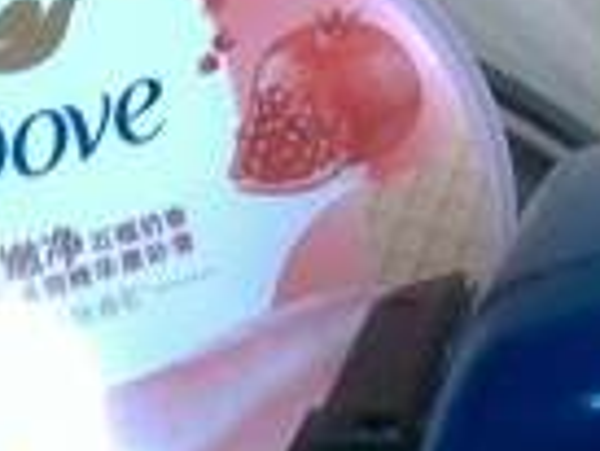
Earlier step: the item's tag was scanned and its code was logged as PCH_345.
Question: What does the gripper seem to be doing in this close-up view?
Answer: It seems to be reaching for or handling the item right in front of the camera.

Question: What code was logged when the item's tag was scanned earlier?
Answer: The logged code was PCH_345.

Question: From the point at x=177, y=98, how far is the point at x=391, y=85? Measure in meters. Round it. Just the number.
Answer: 0.03

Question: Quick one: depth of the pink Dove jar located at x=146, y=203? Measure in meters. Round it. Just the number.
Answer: 0.14

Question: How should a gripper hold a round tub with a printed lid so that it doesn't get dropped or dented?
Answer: Grip it firmly but gently by its sides and keep it level, without pressing hard on the lid.

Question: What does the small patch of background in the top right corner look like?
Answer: It is a blurry, pale greyish surface with a dark curved edge next to it.

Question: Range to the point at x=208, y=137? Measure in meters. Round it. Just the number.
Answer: 0.14

